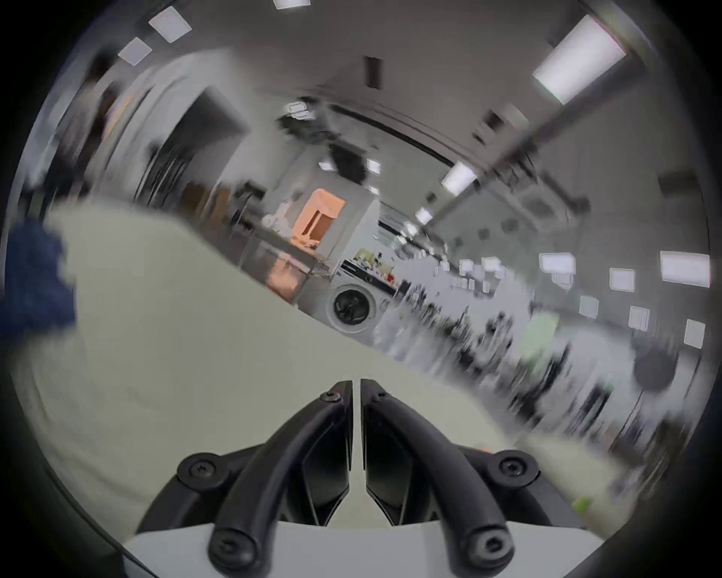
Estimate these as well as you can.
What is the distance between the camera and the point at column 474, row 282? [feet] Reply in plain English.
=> From the lens, the point at column 474, row 282 is about 25.3 ft away.
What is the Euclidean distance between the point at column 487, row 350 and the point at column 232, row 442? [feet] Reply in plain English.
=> Going straight from the point at column 487, row 350 to the point at column 232, row 442 covers 17.0 ft.
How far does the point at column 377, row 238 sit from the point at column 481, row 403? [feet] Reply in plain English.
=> distance from the point at column 481, row 403 to the point at column 377, row 238 is roughly 21.8 ft
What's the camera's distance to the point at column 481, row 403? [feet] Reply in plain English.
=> Measured from the camera, the point at column 481, row 403 is 8.2 ft away.
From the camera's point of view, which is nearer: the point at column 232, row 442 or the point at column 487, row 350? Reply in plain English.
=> In the comparison between the point at column 232, row 442 and the point at column 487, row 350, the closer to the camera is the point at column 232, row 442.
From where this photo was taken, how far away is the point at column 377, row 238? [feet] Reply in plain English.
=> From the lens, the point at column 377, row 238 is about 26.2 ft away.
